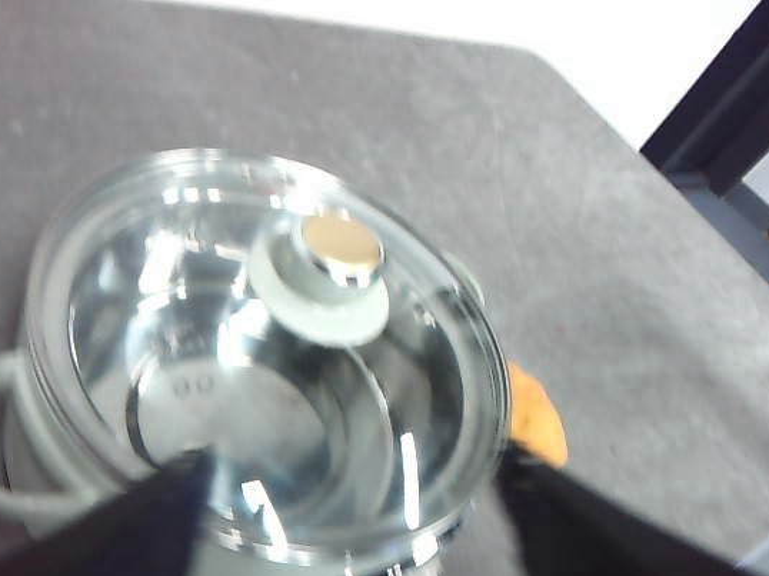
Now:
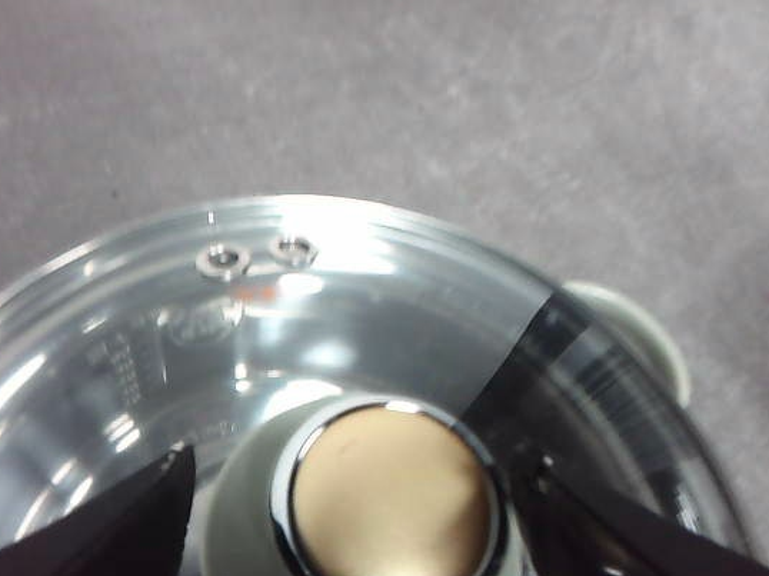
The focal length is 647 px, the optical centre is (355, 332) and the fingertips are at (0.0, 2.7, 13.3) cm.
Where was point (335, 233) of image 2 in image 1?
[305, 183]
